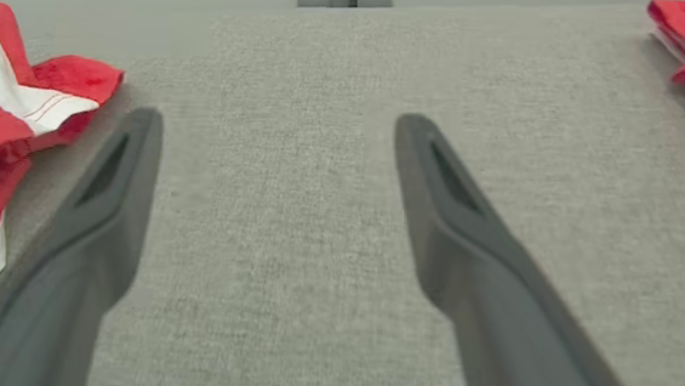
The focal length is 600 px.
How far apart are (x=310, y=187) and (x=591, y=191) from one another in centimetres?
11.0

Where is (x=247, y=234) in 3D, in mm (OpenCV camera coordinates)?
(-37, 15, 231)

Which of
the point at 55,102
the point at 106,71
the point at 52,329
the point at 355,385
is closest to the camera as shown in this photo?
the point at 52,329

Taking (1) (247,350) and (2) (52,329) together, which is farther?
(1) (247,350)

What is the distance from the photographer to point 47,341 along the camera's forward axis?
0.214 feet

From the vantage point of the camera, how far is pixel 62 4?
713 mm

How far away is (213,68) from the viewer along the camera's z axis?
1.074 ft

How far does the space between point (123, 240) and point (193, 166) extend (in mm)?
183

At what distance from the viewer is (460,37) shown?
345 millimetres

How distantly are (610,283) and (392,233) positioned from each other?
7.4cm

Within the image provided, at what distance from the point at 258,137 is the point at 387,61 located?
0.312ft

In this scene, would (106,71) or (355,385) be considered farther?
(106,71)

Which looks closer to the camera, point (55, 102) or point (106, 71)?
point (55, 102)

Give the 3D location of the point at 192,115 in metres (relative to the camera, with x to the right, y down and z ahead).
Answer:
(-0.076, -0.039, 0.291)

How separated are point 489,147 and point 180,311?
14.4cm

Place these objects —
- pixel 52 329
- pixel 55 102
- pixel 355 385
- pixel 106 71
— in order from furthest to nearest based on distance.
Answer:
pixel 106 71 → pixel 55 102 → pixel 355 385 → pixel 52 329

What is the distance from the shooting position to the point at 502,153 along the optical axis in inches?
10.25

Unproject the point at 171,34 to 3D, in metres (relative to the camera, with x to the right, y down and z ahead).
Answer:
(-0.109, -0.100, 0.358)

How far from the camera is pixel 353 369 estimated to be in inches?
7.58

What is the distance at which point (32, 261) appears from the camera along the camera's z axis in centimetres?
7.4

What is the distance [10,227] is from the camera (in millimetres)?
237

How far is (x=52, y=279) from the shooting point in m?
0.071

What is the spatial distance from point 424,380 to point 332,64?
0.607 ft
